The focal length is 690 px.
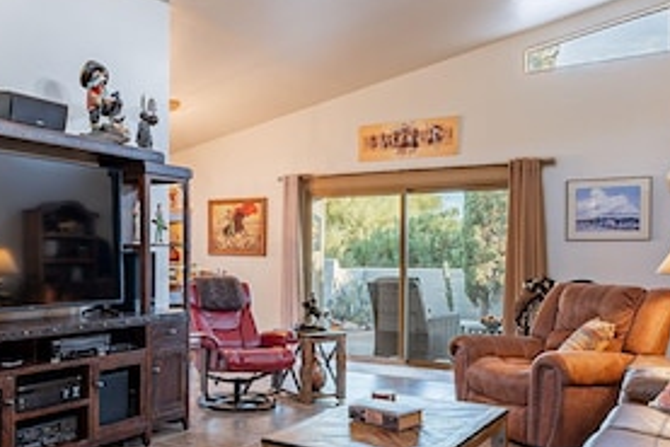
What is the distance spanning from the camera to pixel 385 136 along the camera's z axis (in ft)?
24.9

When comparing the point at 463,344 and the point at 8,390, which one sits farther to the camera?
the point at 463,344

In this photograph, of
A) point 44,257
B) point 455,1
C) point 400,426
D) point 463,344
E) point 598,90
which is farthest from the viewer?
point 598,90

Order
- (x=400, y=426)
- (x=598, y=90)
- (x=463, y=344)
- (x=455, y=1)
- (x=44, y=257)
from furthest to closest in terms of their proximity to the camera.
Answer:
(x=598, y=90)
(x=455, y=1)
(x=463, y=344)
(x=44, y=257)
(x=400, y=426)

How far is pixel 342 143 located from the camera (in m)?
7.77

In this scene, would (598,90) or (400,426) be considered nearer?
(400,426)

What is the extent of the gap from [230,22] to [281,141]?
2907 mm

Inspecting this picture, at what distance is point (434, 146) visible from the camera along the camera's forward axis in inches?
290

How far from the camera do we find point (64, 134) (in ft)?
11.9

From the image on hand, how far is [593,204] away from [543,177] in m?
0.48

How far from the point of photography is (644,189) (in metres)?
6.62

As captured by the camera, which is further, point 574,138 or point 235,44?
point 574,138

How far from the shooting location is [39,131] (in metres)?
3.44

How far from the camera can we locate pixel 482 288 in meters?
7.30

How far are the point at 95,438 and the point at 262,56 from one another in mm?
3618

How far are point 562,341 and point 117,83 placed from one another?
348cm

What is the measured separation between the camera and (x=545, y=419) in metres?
4.28

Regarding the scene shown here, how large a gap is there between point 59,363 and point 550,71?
536cm

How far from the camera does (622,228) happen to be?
6.68m

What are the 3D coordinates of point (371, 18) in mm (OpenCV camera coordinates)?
(226, -1588, 5676)

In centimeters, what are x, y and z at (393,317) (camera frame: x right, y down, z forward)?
(56, 103, 766)

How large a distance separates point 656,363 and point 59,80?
3852 mm

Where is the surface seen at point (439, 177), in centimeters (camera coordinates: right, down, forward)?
(97, -44, 739)
